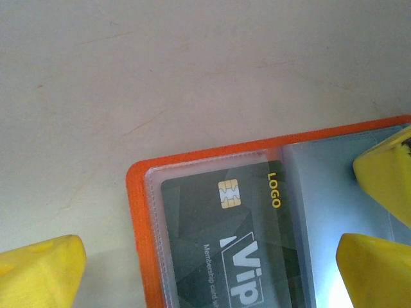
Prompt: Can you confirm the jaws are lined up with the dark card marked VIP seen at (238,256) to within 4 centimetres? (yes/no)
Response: Yes.

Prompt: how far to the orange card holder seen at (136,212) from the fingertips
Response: I estimate 3.9 centimetres.

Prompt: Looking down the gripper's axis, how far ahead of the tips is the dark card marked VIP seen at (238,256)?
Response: The dark card marked VIP seen at (238,256): 1.1 centimetres.

